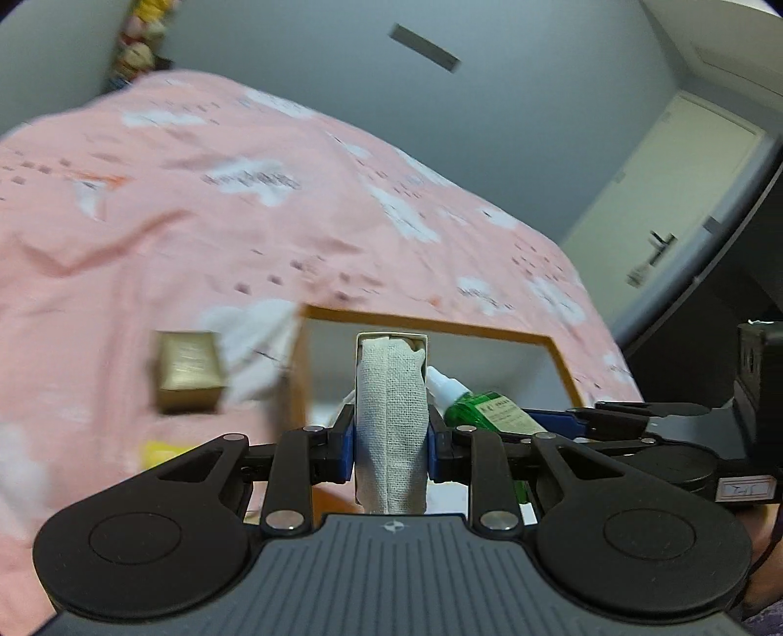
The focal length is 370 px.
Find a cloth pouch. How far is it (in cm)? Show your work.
Location: (390, 421)
Edge pixels: (354, 423), (428, 424)
Apparent span = √((428 − 354)² + (424 − 423)²) = 74 px
Actual span ≈ 2.5 cm
Depth = focal length × actual span ÷ apparent span = 370 × 2.5 ÷ 74 = 12.5 cm
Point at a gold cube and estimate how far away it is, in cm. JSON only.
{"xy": [189, 372], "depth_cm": 25.8}
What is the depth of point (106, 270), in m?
0.279
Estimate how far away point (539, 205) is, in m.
2.376
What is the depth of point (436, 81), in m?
1.739
